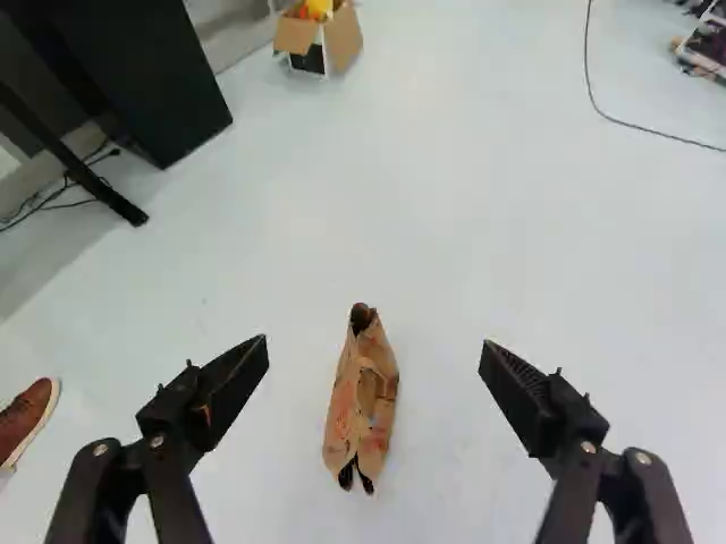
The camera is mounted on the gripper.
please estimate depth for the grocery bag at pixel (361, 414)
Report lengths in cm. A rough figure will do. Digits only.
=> 53
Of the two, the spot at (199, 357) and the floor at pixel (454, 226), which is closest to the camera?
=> spot at (199, 357)
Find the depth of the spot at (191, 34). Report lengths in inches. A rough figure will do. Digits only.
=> 41
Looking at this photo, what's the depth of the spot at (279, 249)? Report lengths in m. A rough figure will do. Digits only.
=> 1.07
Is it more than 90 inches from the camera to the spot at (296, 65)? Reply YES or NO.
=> NO
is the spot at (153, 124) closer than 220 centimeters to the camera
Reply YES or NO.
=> YES
